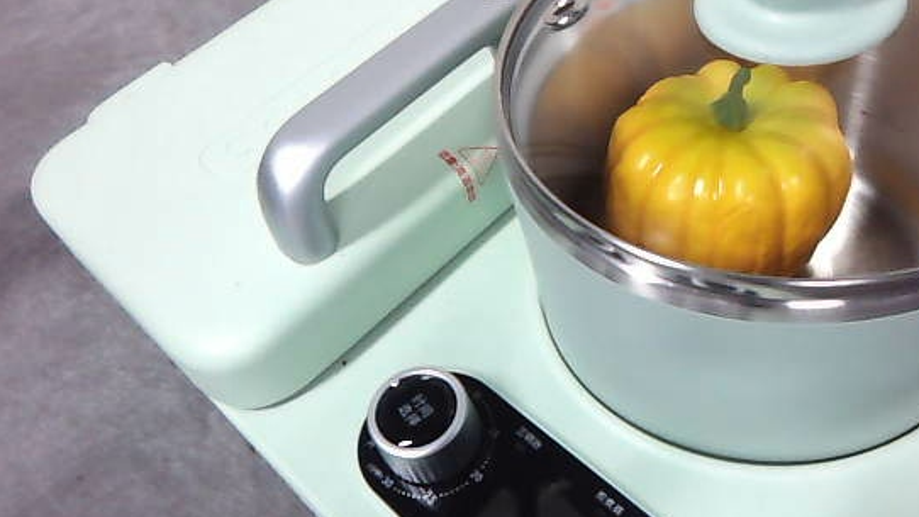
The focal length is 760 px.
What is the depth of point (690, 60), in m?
0.270
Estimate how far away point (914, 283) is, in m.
0.162
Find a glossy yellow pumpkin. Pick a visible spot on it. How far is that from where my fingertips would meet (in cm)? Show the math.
Where the fingertips would meet: at (530, 516), depth ≈ 12.3 cm
Glossy yellow pumpkin: at (731, 165), depth ≈ 23.9 cm
Ahead = object depth − fingertip depth = 23.9 − 12.3 = 11.6 cm
Right of the fingertips ≈ 6.4 cm
Down from the fingertips ≈ -8.2 cm
Total distance = √(ahead² + right² + down²) = √(11.6² + 6.4² + (-8.2)²) = 15.6 cm
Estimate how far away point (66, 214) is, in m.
0.304
